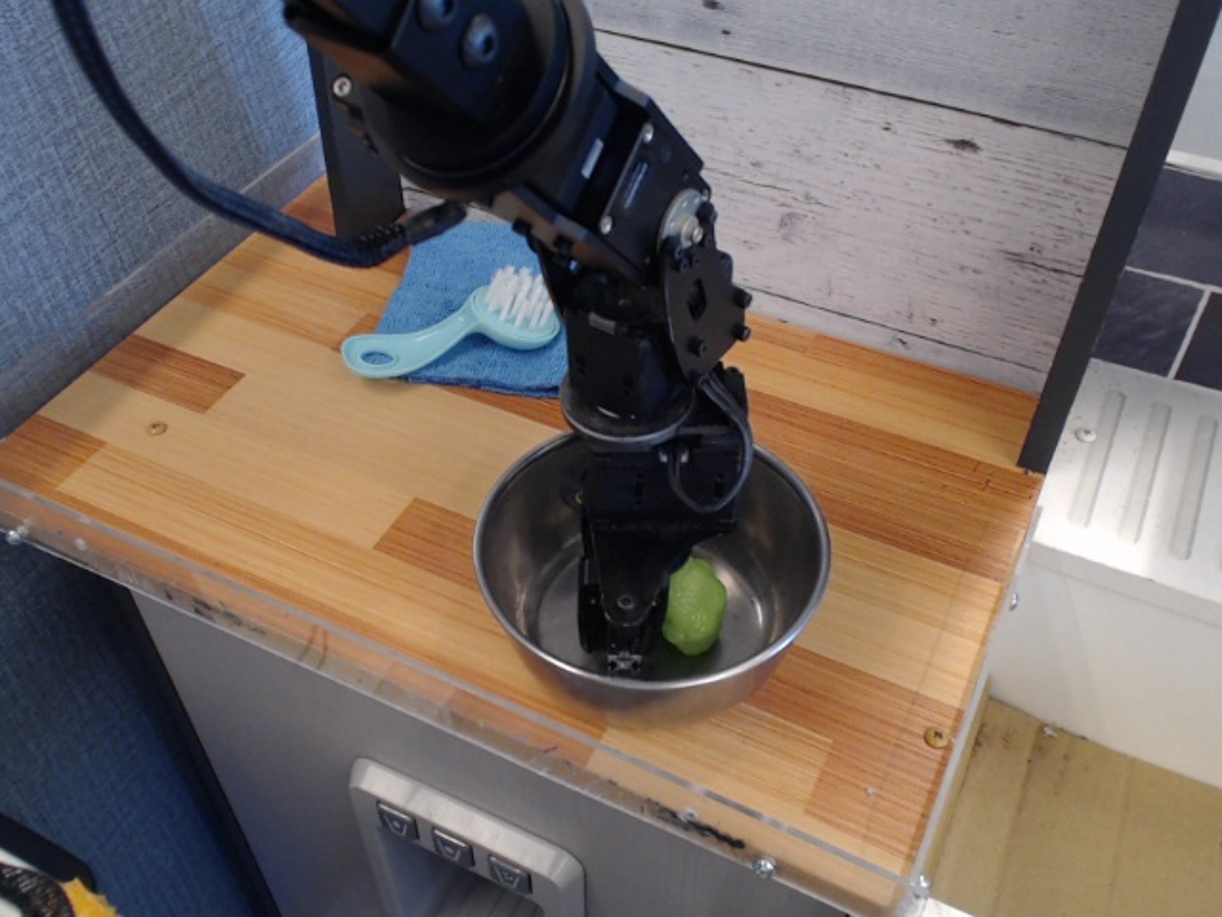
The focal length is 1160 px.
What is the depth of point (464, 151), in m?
0.212
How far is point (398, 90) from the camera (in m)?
0.207
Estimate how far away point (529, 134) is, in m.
0.213
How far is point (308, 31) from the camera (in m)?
0.194
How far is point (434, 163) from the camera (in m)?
0.220
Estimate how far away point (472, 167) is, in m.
0.218
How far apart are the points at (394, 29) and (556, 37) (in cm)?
3.5
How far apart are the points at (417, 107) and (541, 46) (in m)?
0.025
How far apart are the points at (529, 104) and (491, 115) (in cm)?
0.7
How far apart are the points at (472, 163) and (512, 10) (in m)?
0.029
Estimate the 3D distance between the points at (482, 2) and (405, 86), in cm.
2.0
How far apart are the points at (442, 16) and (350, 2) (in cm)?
1.5
